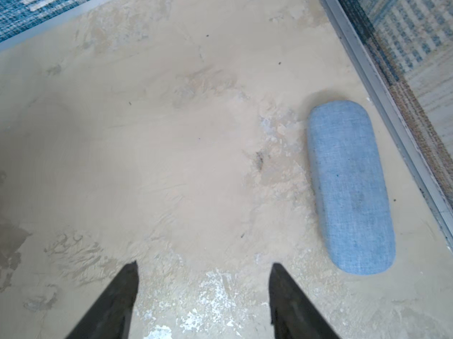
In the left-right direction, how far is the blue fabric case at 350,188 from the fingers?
14.3 cm right.

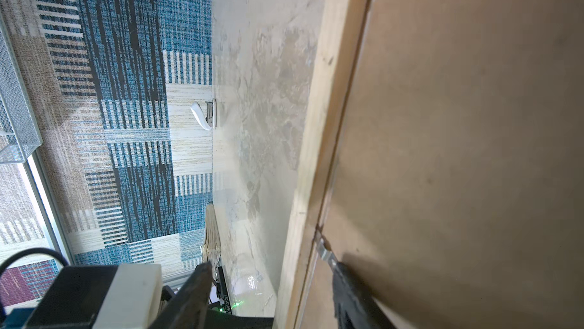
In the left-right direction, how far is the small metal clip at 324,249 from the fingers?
2.7 cm right.

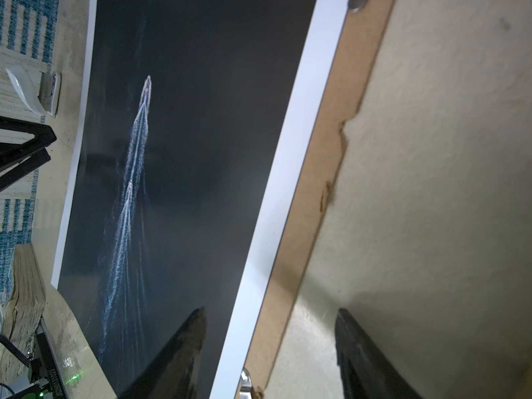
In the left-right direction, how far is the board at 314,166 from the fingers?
2.2 cm right.

